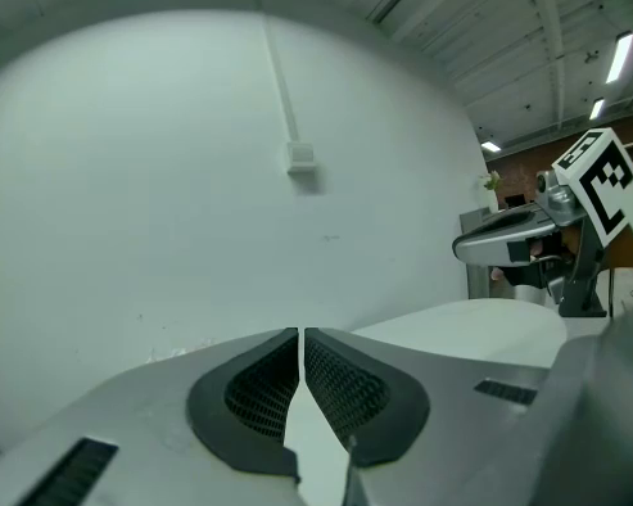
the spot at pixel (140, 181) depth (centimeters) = 36.1
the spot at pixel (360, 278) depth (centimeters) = 66.2
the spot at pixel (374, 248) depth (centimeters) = 69.4
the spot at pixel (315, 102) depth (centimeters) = 59.2
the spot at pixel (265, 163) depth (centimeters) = 51.3
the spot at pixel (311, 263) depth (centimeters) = 57.9
